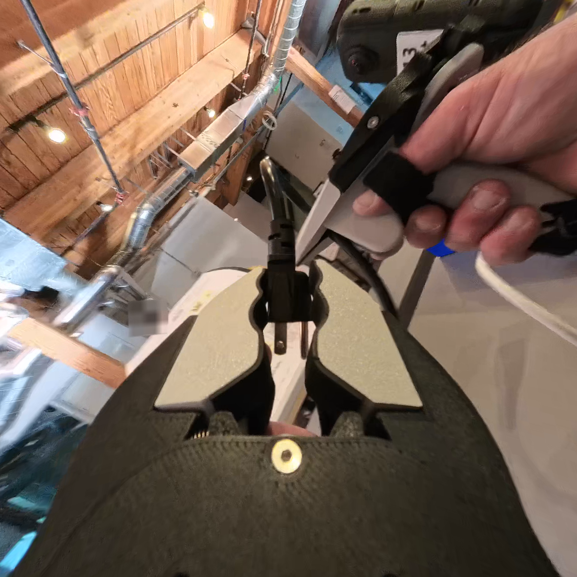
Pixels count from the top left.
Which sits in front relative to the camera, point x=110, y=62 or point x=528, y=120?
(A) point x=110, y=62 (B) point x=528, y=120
(B)

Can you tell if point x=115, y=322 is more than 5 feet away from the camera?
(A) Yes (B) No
(A)

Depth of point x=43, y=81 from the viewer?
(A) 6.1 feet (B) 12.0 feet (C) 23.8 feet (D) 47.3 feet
(A)

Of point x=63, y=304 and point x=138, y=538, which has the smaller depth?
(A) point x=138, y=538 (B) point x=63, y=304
(A)

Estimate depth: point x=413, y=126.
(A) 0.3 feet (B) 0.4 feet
(B)

